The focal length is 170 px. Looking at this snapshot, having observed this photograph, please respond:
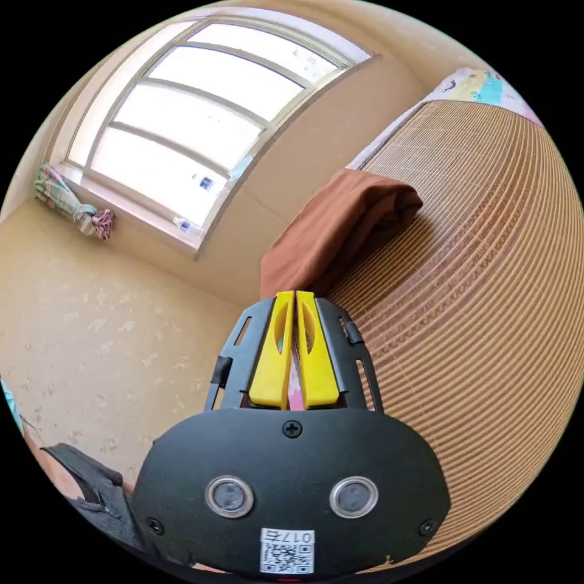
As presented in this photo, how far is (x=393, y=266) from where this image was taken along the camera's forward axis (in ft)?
0.847

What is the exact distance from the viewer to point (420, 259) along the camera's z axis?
0.222m

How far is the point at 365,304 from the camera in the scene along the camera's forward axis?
27.4 centimetres
